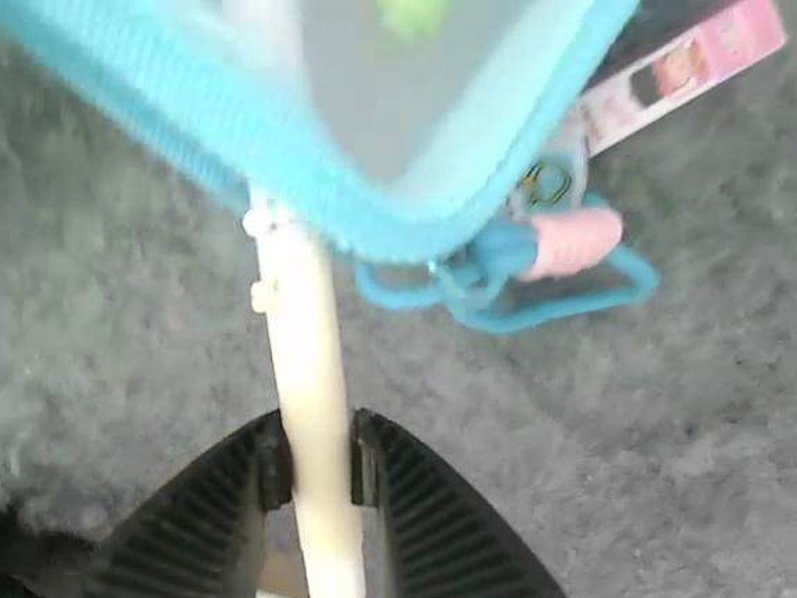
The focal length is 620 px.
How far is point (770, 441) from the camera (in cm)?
23.2
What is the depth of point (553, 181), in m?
0.183
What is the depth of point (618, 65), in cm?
17.0
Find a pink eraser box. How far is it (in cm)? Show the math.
Pixel: (743, 33)
Edge pixels: (664, 45), (694, 98)
Apparent size = √((694 - 664)² + (98 - 45)²) = 61 px
True size ≈ 1.6 cm
Distance = focal length × true size / apparent size = 620 × 1.6 / 61 = 16.3 cm
